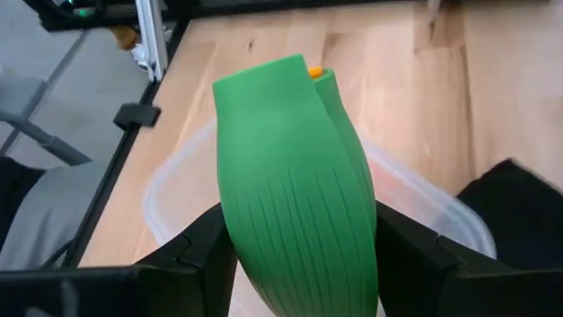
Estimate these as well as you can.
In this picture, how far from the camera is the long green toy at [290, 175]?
Roughly 6.8 cm.

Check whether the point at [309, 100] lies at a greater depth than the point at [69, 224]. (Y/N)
N.

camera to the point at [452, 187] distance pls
Roughly 21.8 cm.

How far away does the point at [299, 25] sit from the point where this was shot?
Roughly 34.5 cm.

